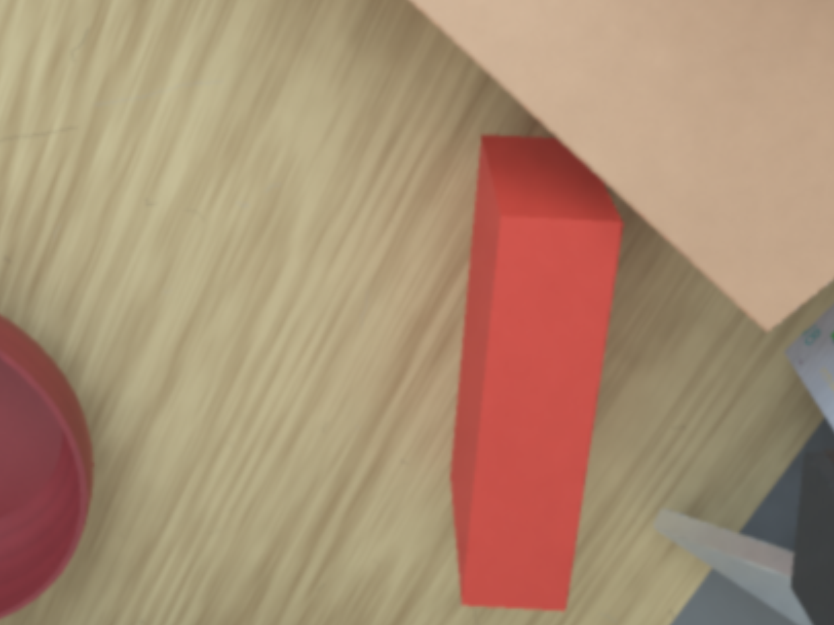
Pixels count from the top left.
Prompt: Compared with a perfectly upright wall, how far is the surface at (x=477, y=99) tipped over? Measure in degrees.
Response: Around 90 degrees.

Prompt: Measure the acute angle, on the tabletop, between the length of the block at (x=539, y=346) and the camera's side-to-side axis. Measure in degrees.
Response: Around 86 degrees.

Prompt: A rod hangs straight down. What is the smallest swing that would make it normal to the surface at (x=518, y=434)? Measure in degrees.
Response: Around 0 degrees.

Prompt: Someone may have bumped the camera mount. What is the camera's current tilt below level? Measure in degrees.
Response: Around 62 degrees.

